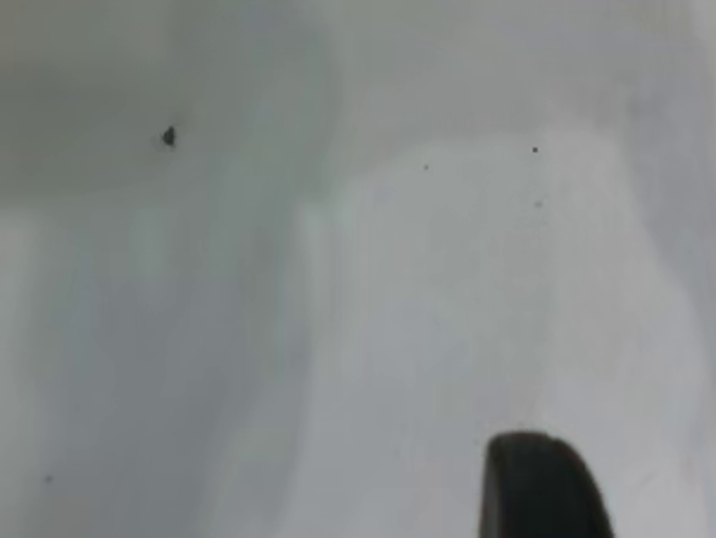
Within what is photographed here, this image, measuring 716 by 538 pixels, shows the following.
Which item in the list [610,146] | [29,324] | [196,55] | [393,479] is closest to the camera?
[29,324]

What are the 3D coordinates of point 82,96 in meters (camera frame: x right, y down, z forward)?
(-0.062, -0.039, 0.321)

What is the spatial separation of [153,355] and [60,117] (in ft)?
0.192

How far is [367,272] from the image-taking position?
0.391 metres

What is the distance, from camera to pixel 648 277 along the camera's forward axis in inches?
19.73

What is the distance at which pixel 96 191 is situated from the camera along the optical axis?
12.69 inches

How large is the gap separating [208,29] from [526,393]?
0.158 metres

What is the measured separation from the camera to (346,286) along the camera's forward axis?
0.385 m

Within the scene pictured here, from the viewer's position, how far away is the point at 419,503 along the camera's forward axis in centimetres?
40.1

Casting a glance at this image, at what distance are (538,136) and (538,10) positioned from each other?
1.61 inches

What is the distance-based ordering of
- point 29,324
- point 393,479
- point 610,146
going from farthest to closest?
point 610,146, point 393,479, point 29,324

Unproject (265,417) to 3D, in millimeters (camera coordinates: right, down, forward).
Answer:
(-23, 37, 358)

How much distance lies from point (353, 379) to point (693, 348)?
0.180m

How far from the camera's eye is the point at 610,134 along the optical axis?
49.0 centimetres

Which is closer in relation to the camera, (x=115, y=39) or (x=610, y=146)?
(x=115, y=39)

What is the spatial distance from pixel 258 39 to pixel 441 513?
5.55 inches

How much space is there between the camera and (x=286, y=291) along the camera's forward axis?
367 mm

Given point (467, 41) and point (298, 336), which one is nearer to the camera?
point (298, 336)

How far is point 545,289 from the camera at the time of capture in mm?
455

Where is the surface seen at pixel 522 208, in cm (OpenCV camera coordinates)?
(5.0, -1.9, 44.9)

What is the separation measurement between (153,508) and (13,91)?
99 mm

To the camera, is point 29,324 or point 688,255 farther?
point 688,255

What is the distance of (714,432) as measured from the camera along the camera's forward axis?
52.9 cm
